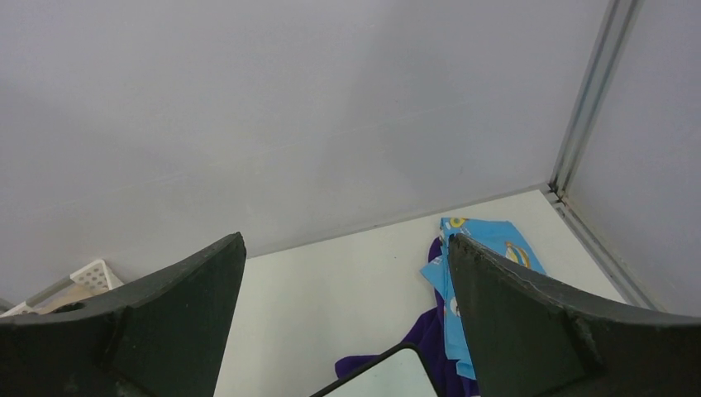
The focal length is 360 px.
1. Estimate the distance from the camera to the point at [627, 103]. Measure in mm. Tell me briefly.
Depth: 546 mm.
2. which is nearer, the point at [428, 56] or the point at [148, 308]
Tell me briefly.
The point at [148, 308] is the nearer one.
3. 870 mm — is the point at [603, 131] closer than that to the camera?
yep
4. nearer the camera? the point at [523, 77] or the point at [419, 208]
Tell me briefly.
The point at [523, 77] is closest.
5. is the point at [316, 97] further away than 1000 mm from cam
nope
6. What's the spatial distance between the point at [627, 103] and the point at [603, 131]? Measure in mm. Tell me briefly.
Somewhere around 72 mm.
